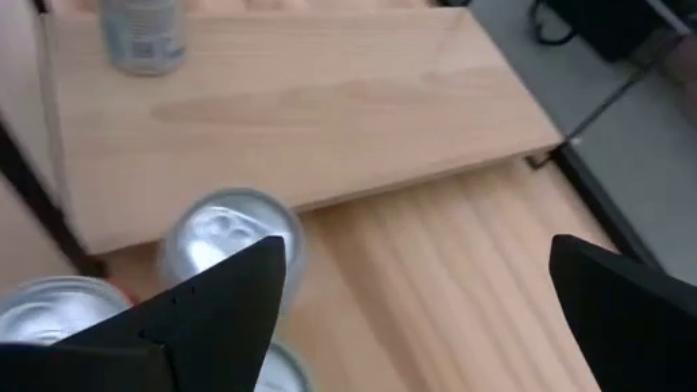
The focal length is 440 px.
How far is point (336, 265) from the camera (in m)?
0.327
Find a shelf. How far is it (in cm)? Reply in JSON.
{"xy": [318, 100], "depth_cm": 35.8}
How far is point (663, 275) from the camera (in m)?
0.080
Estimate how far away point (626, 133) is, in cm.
206.8
